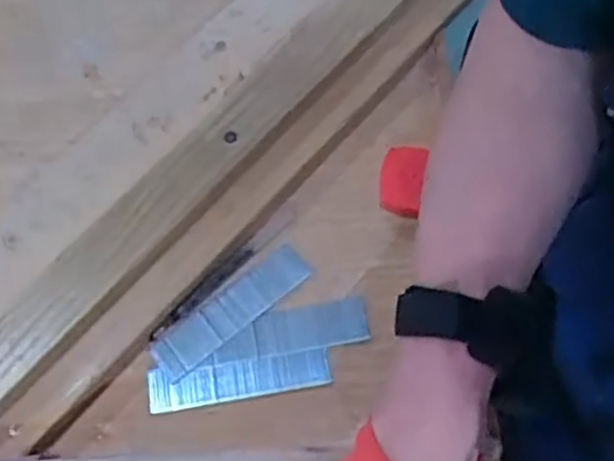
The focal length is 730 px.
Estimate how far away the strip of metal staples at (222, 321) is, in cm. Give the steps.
Edge pixels: (159, 367), (300, 255)
Actual span ≈ 11.7 cm
Span in pixels = √((300 - 159)² + (367 - 255)²) = 180 px
Depth = focal length × actual span / span in pixels = 730 × 11.7 / 180 = 47.5 cm
